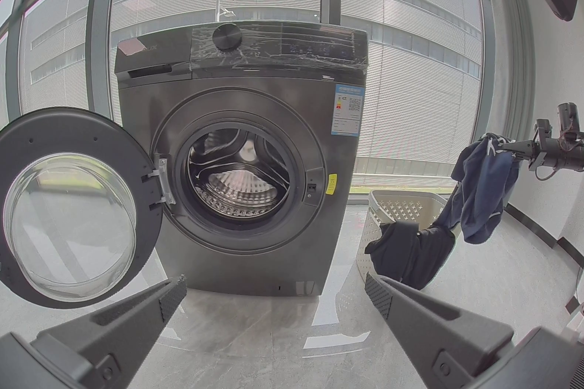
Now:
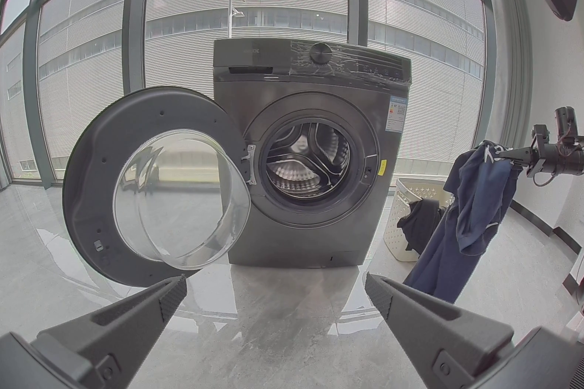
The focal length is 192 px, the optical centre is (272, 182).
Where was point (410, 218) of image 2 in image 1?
[381, 244]
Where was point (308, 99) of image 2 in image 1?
[218, 99]
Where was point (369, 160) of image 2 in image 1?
[312, 175]
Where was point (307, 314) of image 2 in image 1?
[242, 350]
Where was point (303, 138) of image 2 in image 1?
[250, 145]
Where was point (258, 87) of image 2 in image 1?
[160, 90]
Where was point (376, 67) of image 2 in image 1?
[309, 46]
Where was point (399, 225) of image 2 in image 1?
[367, 250]
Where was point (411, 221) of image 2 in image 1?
[382, 248]
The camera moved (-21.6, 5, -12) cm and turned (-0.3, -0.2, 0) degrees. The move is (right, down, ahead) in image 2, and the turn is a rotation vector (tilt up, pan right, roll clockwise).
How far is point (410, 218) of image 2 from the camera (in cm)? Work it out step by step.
In image 1: (381, 244)
Lens distortion: too large to triangulate
Depth ≈ 67.8 cm
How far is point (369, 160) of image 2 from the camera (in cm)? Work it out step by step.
In image 1: (312, 175)
Lens distortion: too large to triangulate
Depth ≈ 57.9 cm
